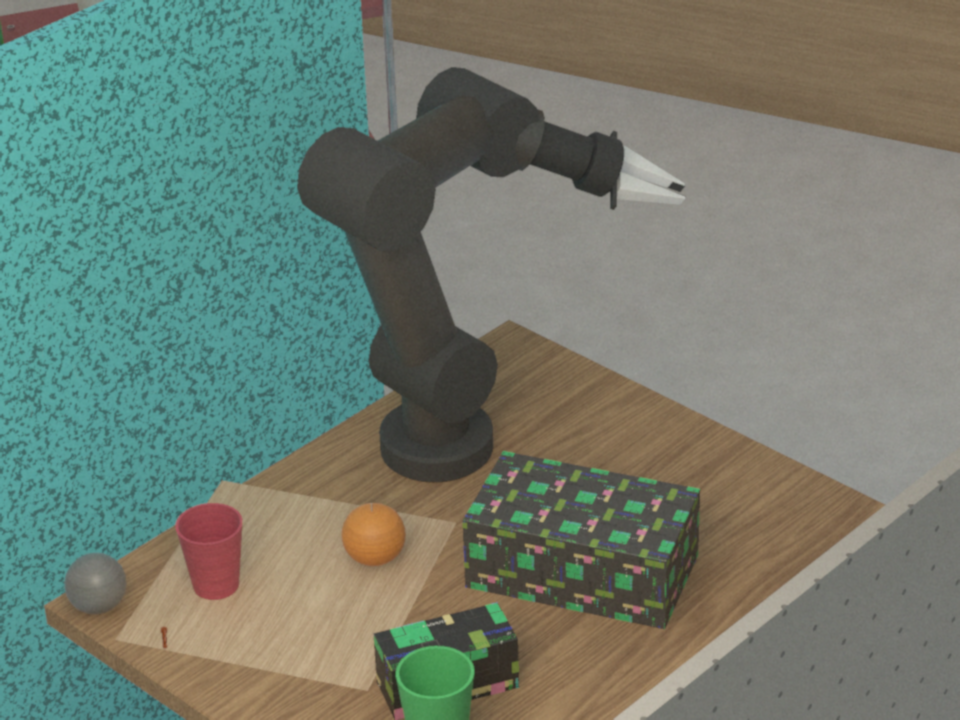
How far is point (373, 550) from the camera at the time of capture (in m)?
2.66

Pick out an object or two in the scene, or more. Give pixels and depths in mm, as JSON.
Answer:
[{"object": "ball", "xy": [95, 583], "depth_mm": 2601}]

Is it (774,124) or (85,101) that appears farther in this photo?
(774,124)

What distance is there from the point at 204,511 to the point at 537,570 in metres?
0.37

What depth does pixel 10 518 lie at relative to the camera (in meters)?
2.93

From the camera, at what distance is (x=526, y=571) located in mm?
2618

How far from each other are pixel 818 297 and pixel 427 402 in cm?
172.5

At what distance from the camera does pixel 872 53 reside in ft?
15.47

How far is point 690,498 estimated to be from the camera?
2629 mm

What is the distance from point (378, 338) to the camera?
2.79 m

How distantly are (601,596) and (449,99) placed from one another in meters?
0.65

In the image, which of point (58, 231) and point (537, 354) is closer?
point (58, 231)

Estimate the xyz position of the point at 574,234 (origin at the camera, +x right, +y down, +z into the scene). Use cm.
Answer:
(17.6, -23.3, 453.5)

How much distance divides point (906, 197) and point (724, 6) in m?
0.54

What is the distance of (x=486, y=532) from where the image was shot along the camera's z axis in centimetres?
260.7

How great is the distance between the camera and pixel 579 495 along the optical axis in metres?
2.64

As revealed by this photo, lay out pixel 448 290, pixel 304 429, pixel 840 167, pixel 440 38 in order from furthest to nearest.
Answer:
pixel 440 38, pixel 840 167, pixel 448 290, pixel 304 429

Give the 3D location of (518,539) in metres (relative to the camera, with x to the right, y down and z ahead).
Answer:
(0.041, 0.191, 2.597)
